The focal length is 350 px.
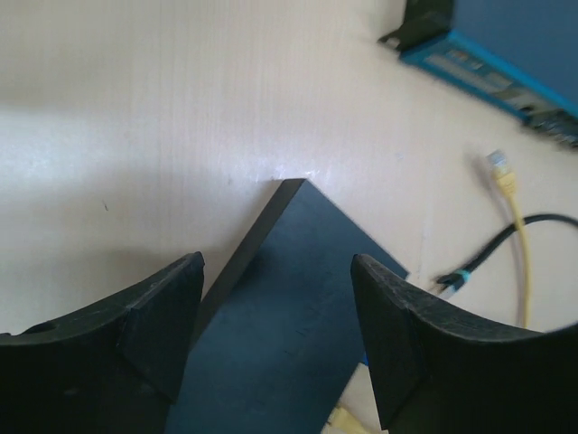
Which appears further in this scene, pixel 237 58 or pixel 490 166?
pixel 490 166

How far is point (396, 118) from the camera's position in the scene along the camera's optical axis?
0.24 m

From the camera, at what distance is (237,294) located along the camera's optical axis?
0.566 feet

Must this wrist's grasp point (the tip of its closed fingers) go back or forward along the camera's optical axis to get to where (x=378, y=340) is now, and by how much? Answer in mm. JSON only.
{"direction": "back", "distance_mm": 47}

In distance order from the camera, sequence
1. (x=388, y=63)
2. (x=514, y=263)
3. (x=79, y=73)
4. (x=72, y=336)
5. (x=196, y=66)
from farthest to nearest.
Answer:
(x=514, y=263)
(x=388, y=63)
(x=196, y=66)
(x=79, y=73)
(x=72, y=336)

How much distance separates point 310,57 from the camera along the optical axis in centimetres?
20.7

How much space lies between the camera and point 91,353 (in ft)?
0.22

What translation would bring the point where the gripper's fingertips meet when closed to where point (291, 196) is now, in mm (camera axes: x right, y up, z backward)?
(6, 29, -36)

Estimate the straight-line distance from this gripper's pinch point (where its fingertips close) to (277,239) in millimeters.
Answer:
32

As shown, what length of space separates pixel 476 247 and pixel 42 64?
12.24 inches

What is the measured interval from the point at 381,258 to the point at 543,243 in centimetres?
23.2

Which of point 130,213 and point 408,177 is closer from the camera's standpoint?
point 130,213

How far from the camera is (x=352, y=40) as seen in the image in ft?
0.72

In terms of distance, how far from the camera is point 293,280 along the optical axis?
0.614 ft

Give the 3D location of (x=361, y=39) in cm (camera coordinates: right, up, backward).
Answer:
(4.5, 11.6, -22.4)

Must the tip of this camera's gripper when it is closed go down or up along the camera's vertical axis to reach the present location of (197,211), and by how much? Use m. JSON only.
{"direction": "up", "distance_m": 0.022}

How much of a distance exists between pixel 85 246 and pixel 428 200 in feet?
0.73

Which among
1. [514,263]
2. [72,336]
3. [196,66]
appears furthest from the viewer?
[514,263]

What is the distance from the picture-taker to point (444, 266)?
27.8cm

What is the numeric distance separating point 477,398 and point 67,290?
168 mm

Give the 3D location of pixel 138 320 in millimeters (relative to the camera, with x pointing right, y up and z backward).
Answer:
(-37, -24, -86)

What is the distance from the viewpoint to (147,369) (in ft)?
0.30

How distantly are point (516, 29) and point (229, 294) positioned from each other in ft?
0.81

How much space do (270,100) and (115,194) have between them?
0.314 ft

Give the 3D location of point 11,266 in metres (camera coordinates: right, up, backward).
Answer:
(-0.119, -0.019, -0.149)

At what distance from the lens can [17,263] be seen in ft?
0.49
